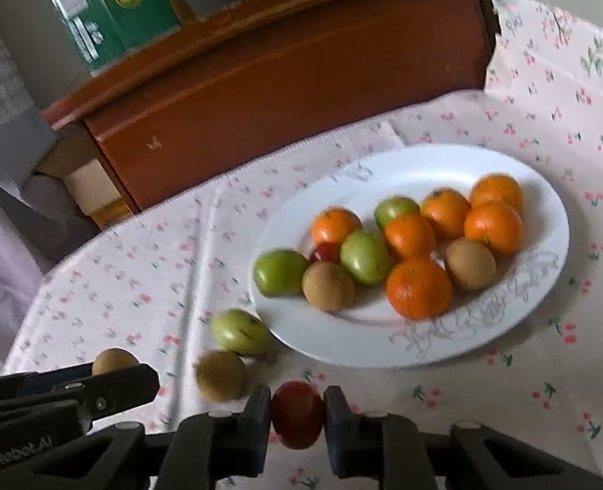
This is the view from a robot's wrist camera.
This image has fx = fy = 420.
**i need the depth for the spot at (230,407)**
~21.6 centimetres

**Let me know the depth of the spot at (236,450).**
~8.7 centimetres

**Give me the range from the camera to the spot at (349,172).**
~33.8 centimetres

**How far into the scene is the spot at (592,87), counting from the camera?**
~25.1 centimetres

